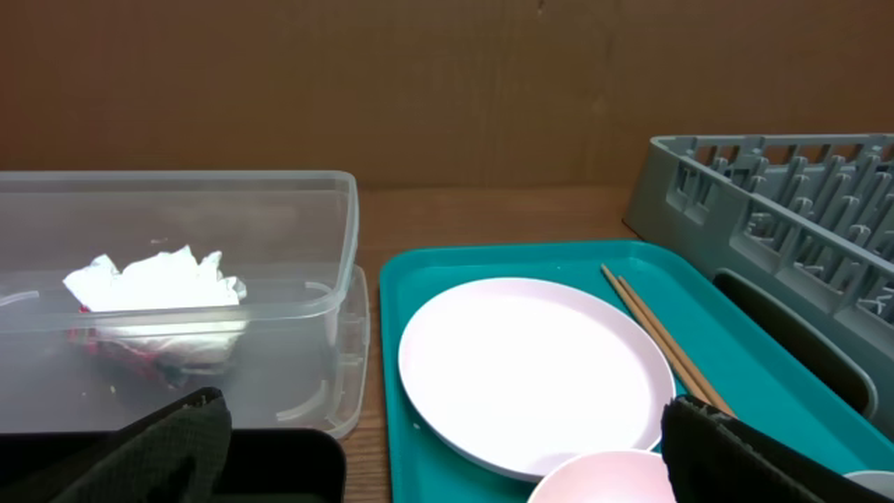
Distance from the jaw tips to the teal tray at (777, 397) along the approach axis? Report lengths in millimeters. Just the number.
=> 172
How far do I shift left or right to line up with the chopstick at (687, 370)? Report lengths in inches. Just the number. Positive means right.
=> +7.0
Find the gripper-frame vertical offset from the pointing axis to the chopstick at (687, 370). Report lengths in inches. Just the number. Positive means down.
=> +6.1
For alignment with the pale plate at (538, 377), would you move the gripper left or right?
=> right
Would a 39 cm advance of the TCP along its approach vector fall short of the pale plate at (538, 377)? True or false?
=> false
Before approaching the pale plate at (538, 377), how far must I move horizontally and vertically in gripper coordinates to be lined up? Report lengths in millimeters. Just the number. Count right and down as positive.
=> (+64, +149)
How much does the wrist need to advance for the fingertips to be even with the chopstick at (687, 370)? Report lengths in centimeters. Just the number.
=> 19.2
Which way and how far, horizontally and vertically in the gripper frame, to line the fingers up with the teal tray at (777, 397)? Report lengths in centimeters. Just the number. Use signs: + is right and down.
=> (+23.5, +16.1)
